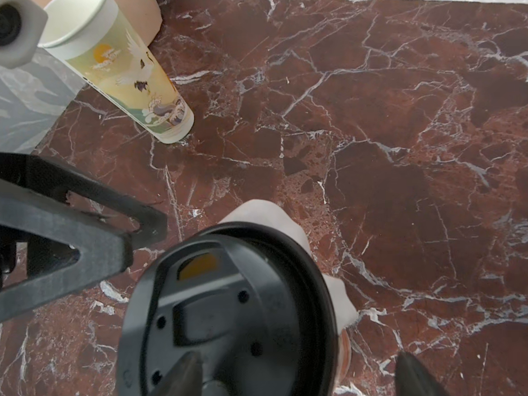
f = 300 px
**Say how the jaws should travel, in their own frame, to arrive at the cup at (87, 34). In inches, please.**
left: 7.7 in, up: 3.3 in, forward: 9.9 in

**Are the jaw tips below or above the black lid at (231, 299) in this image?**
below

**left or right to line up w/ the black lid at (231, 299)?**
left

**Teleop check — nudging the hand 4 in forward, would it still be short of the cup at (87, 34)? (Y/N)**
Y

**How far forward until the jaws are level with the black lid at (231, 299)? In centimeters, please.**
1.5 cm

